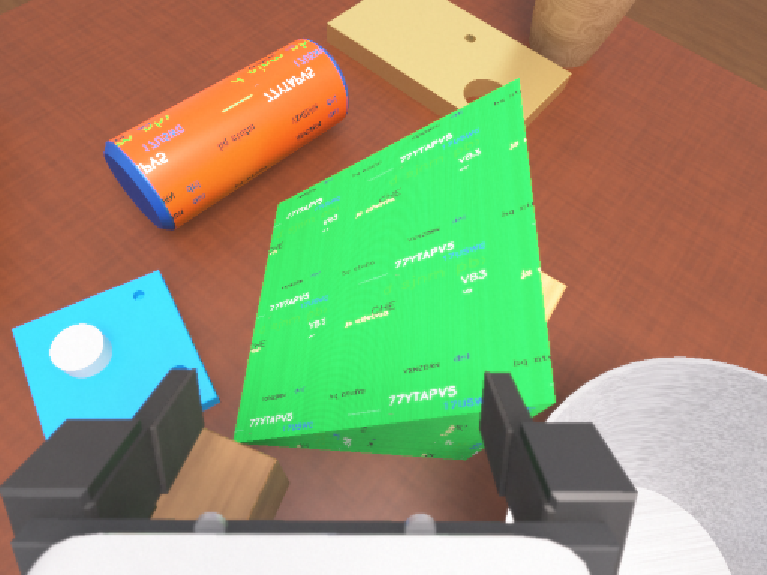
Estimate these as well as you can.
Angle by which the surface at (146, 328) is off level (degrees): 0
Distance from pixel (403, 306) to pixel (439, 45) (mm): 243
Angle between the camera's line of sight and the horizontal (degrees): 62
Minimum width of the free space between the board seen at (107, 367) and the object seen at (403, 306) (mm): 9
